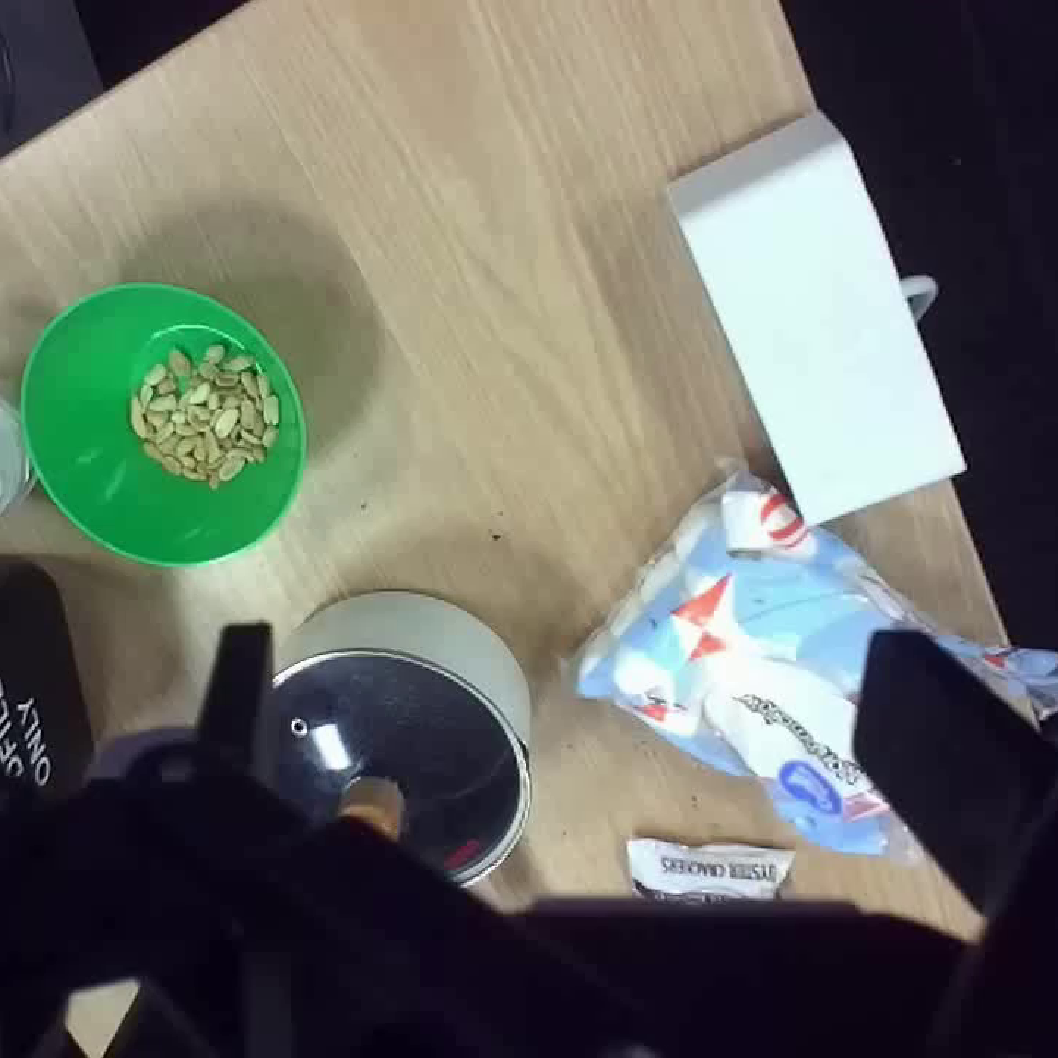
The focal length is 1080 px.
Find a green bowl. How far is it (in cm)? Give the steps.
Location: (88, 412)
Endpoints: (117, 286), (210, 563)
Span in the image = √((210 - 117)² + (563 - 286)²) = 292 px
Actual span ≈ 15.5 cm
Distance = focal length · actual span / span in the image = 1080 · 15.5 / 292 = 57.3 cm
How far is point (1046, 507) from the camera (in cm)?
133.7
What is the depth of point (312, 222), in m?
0.576
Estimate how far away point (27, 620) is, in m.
0.642
